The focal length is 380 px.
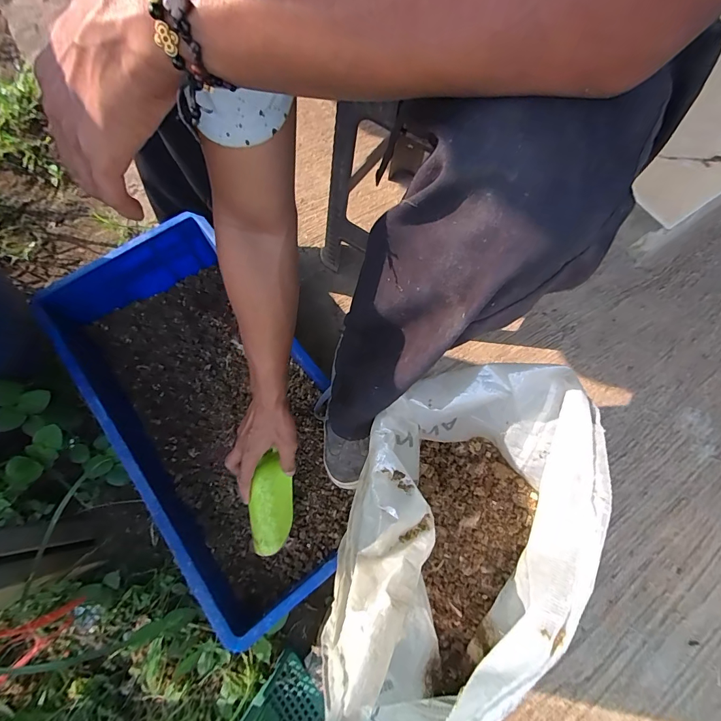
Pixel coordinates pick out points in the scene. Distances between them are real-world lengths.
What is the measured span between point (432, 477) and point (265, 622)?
29.9 cm

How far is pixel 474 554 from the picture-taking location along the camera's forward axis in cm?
48.1

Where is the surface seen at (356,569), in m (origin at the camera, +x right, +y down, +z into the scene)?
(-0.004, 0.182, 0.327)

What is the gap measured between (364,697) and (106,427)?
1.785 ft

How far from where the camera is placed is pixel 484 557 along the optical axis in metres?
0.478

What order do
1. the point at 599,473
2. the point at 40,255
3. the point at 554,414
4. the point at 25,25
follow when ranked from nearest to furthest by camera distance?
the point at 599,473, the point at 554,414, the point at 40,255, the point at 25,25

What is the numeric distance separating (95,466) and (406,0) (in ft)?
2.523

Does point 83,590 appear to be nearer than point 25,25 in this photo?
Yes

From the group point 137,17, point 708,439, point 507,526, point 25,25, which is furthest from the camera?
point 25,25

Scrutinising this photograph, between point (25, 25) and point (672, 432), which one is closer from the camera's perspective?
point (672, 432)

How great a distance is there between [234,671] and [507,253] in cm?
76.5

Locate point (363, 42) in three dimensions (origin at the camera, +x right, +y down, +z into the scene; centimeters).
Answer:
(0.1, -14.1, 16.6)

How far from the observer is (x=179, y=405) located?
0.728 metres

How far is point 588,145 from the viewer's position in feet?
0.599

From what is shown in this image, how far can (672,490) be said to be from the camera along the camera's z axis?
77.1 cm

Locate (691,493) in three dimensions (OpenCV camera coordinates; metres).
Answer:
(0.682, 0.273, 0.774)

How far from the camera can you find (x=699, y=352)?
0.874 metres

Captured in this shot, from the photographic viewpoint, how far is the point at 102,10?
0.176m

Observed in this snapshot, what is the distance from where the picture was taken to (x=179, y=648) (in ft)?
2.047

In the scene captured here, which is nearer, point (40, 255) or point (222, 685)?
point (222, 685)

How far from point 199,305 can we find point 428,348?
695 millimetres

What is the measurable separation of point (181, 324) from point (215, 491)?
0.375m

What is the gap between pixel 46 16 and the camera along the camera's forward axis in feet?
3.992
